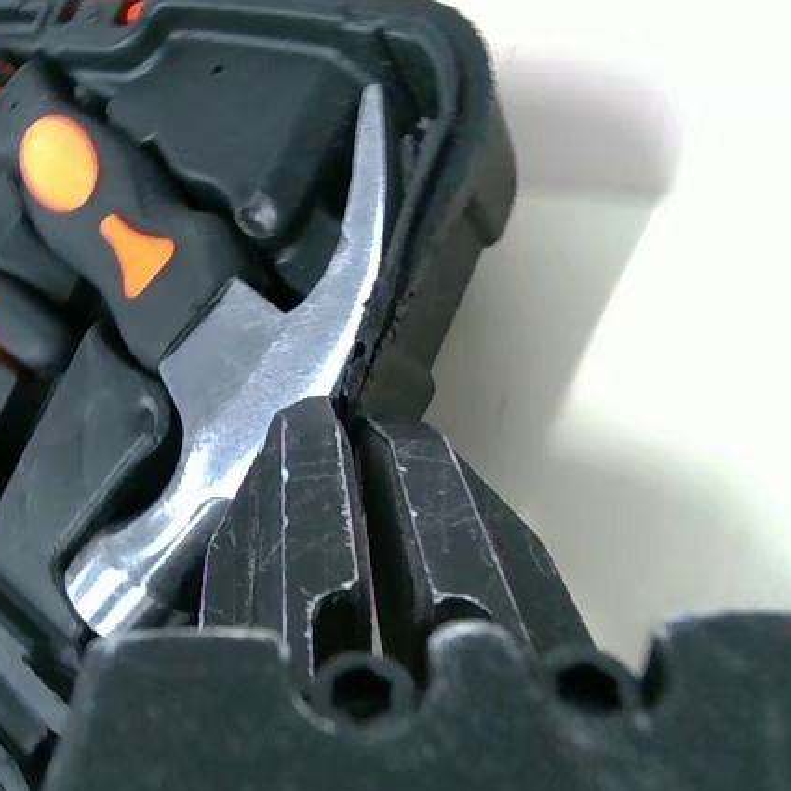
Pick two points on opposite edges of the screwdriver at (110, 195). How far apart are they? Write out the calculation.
Real size ≈ 2.7 cm
Edge pixels: (55, 249), (149, 159)
Apparent size = √((149 − 55)² + (249 − 159)²) = 130 px
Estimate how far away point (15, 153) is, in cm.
16.7
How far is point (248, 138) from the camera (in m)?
0.13
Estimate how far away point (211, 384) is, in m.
0.12
